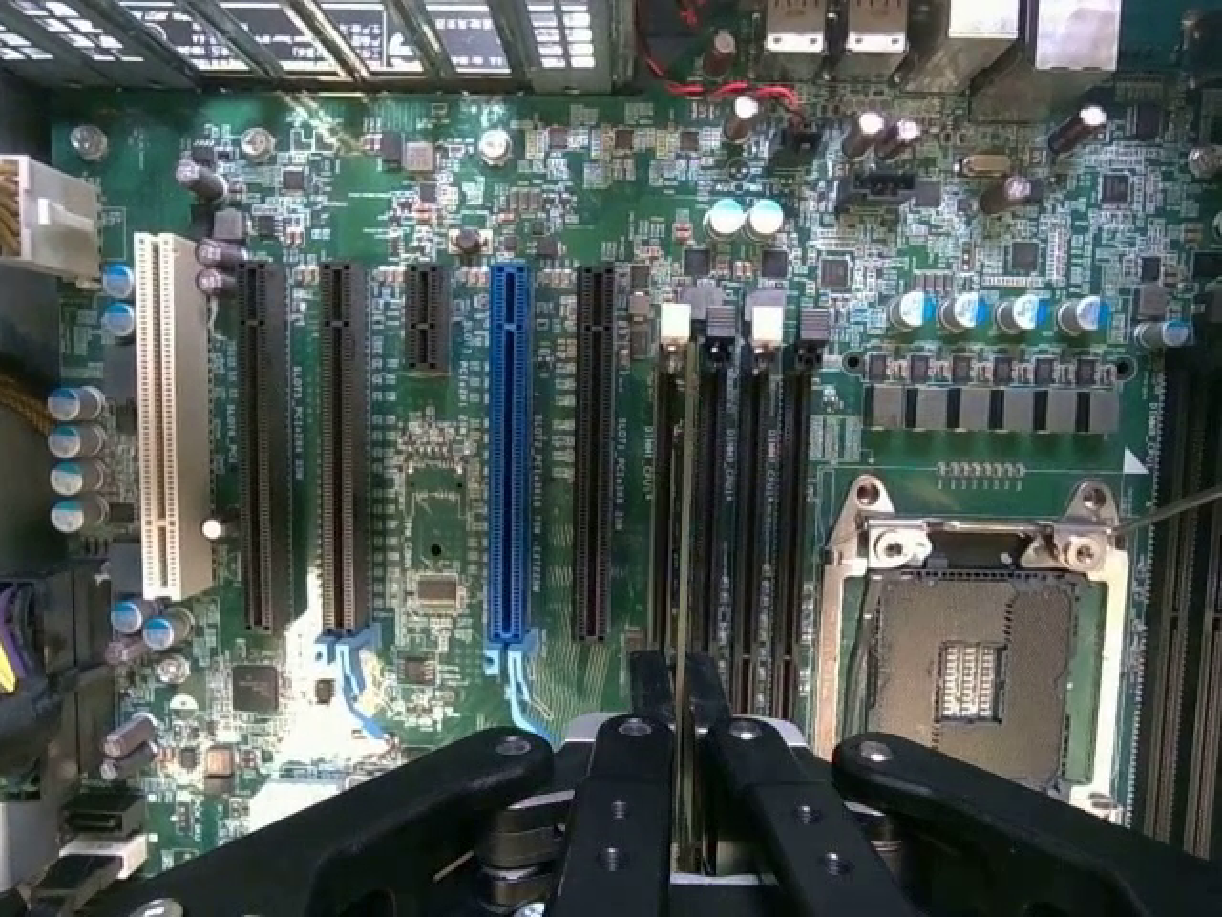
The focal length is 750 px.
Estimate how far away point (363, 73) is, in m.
0.17
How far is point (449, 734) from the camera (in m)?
0.19
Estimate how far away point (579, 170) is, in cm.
18.0
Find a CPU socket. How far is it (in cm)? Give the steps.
Location: (974, 669)
Edges: (818, 641), (1123, 651)
Apparent size = sqrt((1123 - 818)^2 + (651 - 641)^2) = 305 px
Real size: about 7.7 cm
Distance from the camera = focal length * real size / apparent size = 750 * 7.7 / 305 = 18.9 cm
